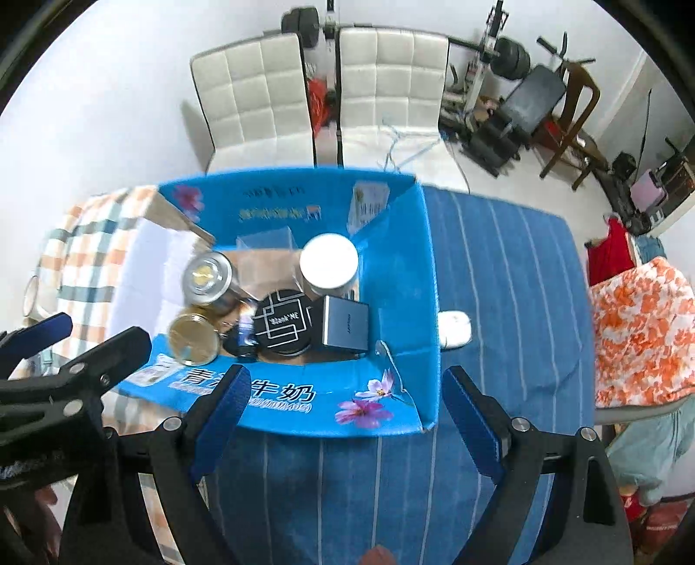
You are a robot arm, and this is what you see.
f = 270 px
[request] Tell me the distance from the viewpoint to the point at (487, 310). [centimeters] Round it. Format: JSON
[reply] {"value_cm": 33}
[request] Depth reading at the point at (398, 283) in centimeters? Round it. Format: JSON
[reply] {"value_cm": 27}
[request] Is the separation between the point at (209, 310) and the camera under 40 centimetres? Format: JSON
[reply] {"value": true}
[request] depth from camera for the point at (412, 157)
[centimeters] Round it. Format: JSON
[reply] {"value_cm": 83}
[request] Camera distance of the point at (292, 331) in centimeters? Round it. Format: JSON
[reply] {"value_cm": 29}
[request] Tell me which of the point at (203, 344) and the point at (146, 146) is more distant from the lens. Format: JSON
[reply] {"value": "point at (146, 146)"}
